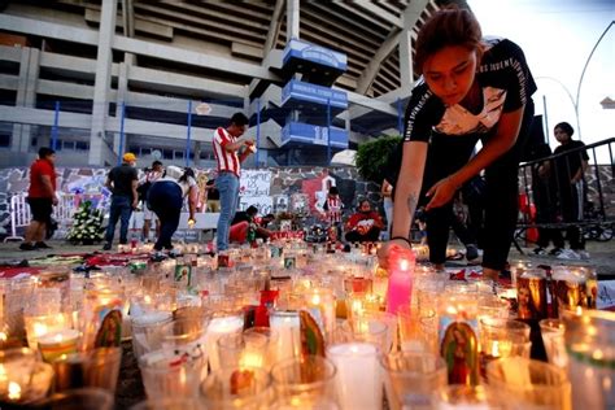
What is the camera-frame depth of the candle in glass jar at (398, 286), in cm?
134.6
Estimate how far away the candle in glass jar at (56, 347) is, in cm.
97.0
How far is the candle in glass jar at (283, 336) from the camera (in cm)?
103.9
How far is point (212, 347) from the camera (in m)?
1.119
